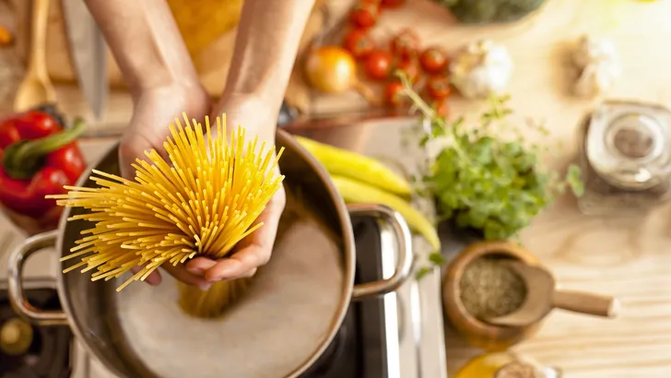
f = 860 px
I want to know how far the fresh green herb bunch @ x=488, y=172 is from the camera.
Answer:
76.4 cm
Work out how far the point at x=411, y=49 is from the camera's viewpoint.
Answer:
91.0 cm
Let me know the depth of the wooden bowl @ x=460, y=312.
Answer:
77.2 cm
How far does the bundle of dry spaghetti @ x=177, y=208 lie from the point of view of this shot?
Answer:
55.0 cm
